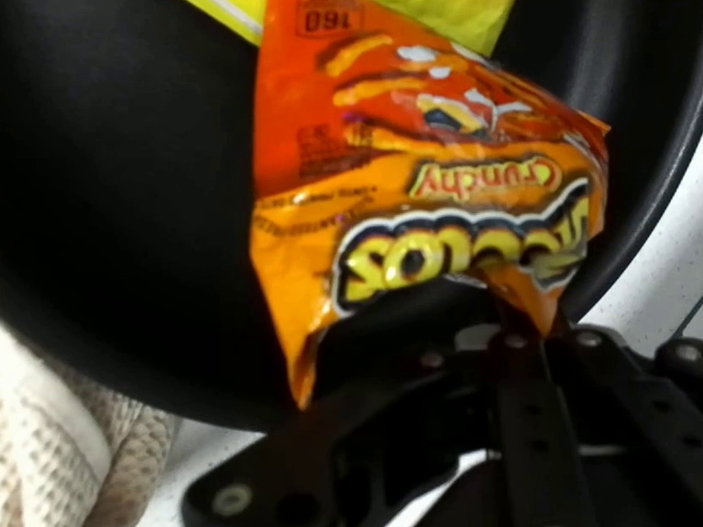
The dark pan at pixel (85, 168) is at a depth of 188 mm.
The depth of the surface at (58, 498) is 166 mm.
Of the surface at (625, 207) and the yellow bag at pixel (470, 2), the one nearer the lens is the yellow bag at pixel (470, 2).
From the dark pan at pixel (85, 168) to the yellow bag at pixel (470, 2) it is 130 mm.
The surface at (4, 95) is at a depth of 170 mm.
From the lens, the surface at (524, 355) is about 116 mm away.
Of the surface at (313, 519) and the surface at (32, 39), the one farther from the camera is the surface at (32, 39).
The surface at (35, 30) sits 174 mm from the camera.
